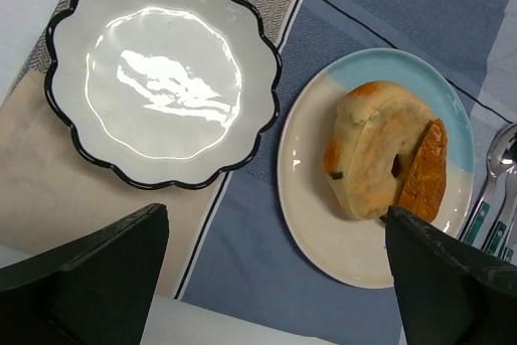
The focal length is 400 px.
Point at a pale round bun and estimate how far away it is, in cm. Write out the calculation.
Location: (382, 123)
Opposite edges: (343, 209), (398, 84)
Size in the image = √((398 − 343)² + (209 − 84)²) = 137 px
Physical size ≈ 10.3 cm
Depth = focal length × physical size ÷ size in the image = 400 × 10.3 ÷ 137 = 30.1 cm
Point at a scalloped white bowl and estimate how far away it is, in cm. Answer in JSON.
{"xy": [163, 74], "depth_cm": 27.0}
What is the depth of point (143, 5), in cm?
25.8
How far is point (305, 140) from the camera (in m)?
0.318
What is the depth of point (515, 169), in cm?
42.3
